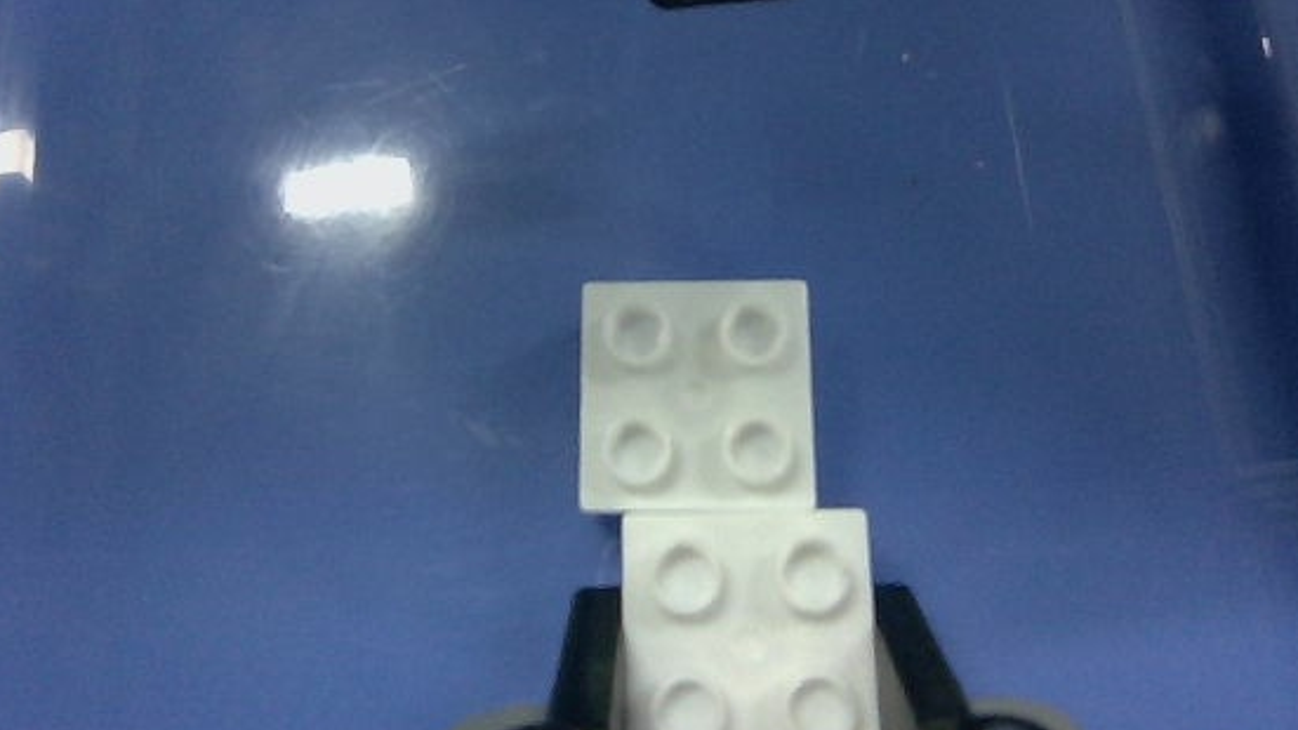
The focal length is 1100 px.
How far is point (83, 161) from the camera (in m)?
0.184
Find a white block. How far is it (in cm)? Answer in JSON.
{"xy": [693, 366], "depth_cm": 15.0}
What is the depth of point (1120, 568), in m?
0.161
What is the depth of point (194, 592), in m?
0.165
